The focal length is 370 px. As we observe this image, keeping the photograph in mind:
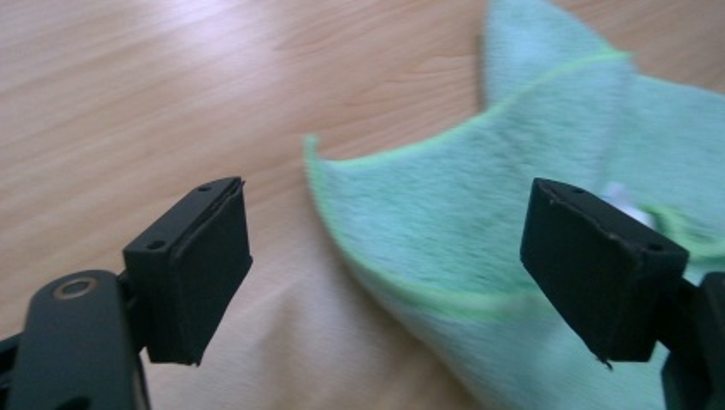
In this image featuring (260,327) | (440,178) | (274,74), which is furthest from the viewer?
(274,74)

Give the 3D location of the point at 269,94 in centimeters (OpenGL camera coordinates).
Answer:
(-4.6, 5.5, -18.4)

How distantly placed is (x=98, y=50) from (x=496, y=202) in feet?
0.708

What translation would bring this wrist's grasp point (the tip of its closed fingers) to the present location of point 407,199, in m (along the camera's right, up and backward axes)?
(0.008, 0.005, -0.040)

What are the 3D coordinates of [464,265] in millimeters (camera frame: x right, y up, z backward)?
(36, -22, -133)

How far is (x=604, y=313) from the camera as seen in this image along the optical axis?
7.2 cm

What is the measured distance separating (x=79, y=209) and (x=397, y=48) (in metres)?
0.169

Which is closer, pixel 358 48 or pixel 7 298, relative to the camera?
pixel 7 298

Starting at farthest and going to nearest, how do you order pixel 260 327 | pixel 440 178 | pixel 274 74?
1. pixel 274 74
2. pixel 440 178
3. pixel 260 327

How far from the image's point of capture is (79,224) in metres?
0.147

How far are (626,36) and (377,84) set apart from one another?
0.155 m

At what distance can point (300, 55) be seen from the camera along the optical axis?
0.198 metres

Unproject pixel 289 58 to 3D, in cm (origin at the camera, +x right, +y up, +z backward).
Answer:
(-3.9, 7.8, -19.6)

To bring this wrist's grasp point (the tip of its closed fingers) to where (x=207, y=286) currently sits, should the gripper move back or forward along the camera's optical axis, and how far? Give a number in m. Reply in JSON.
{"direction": "back", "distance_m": 0.034}

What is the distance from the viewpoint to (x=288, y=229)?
149 millimetres

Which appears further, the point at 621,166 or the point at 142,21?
the point at 142,21

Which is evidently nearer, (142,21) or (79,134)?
(79,134)

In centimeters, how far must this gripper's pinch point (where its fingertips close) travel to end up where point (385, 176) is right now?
4.8

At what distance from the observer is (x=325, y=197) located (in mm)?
151

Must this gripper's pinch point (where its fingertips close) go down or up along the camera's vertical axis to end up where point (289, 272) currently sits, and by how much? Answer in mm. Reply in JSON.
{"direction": "down", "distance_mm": 23}

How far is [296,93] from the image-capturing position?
0.606ft

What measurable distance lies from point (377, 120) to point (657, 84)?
15.1 centimetres

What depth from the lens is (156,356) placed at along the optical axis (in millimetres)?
70

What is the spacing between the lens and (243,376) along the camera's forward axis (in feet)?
0.402

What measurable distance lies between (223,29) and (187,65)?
1.26 inches

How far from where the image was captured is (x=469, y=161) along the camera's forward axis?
0.528 feet

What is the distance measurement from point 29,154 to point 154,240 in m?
0.146
